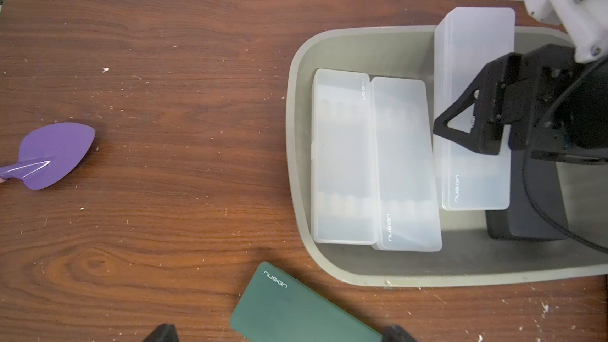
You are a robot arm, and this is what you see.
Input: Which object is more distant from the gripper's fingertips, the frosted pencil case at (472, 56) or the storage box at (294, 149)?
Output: frosted pencil case
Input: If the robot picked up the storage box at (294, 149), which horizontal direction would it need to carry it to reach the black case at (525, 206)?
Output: right
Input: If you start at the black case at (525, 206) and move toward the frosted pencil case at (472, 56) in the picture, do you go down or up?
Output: up
